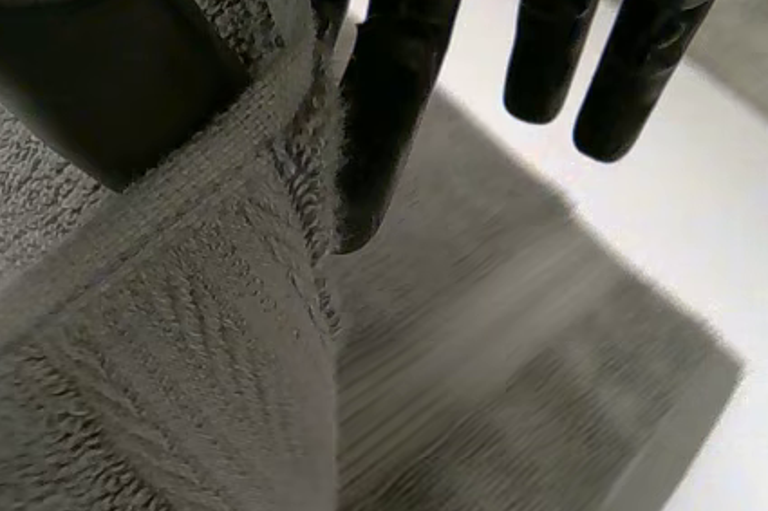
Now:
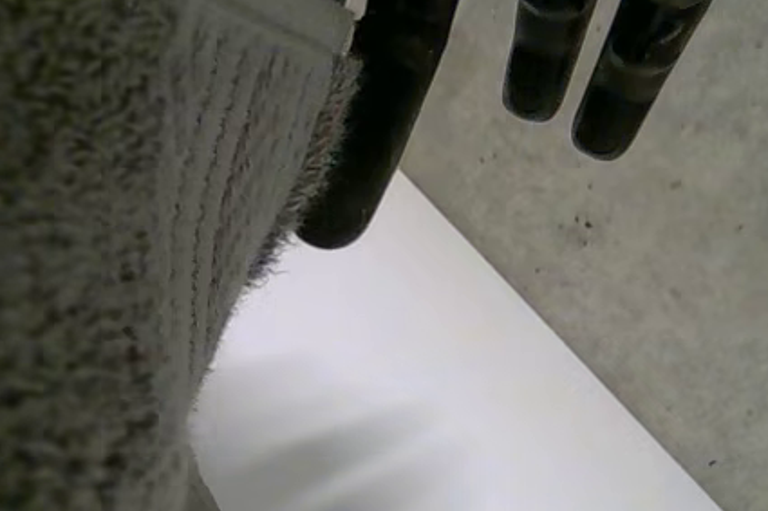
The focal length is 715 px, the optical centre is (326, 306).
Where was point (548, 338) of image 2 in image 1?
[743, 111]
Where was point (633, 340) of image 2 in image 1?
out of view
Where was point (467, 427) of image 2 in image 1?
[693, 199]
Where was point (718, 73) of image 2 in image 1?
out of view
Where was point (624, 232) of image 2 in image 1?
out of view
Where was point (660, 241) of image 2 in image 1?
out of view
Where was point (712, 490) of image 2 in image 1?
out of view
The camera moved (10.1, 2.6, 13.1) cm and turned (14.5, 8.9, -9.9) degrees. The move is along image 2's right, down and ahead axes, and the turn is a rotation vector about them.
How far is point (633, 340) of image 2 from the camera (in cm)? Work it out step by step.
Match in image 1: out of view, so can't triangulate
Depth ≈ 53.8 cm
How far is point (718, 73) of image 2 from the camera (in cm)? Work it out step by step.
Match in image 1: out of view, so can't triangulate
Depth ≈ 49.5 cm
